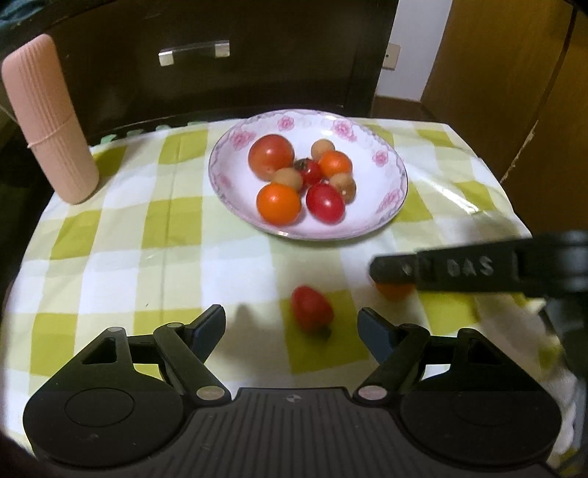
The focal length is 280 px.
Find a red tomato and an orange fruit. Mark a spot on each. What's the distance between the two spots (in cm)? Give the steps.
Red tomato: pixel (325, 204), depth ≈ 21.8 cm
Orange fruit: pixel (278, 201), depth ≈ 20.4 cm
Difference across the image ≈ 3.7 cm
Depth difference = 21.8 - 20.4 = 1.4 cm
Distance = sqrt(difference across the image^2 + depth difference^2) = sqrt(3.7^2 + 1.4^2) = 4.0 cm
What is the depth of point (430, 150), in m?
0.306
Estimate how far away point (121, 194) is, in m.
0.246
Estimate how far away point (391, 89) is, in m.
0.784
